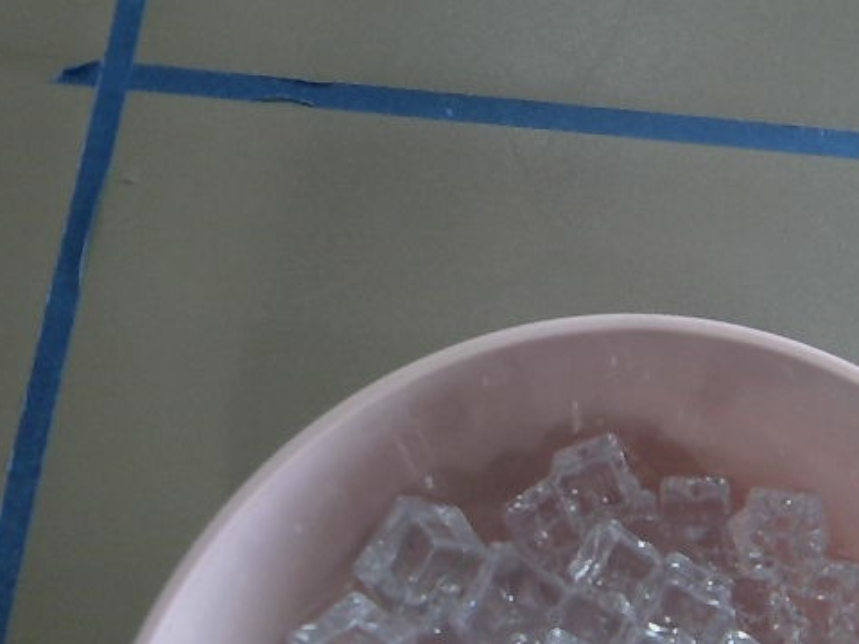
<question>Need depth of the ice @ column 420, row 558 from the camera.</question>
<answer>21.8 cm or so.</answer>
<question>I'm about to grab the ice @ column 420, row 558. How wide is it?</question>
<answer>Looks like 2.7 cm.</answer>
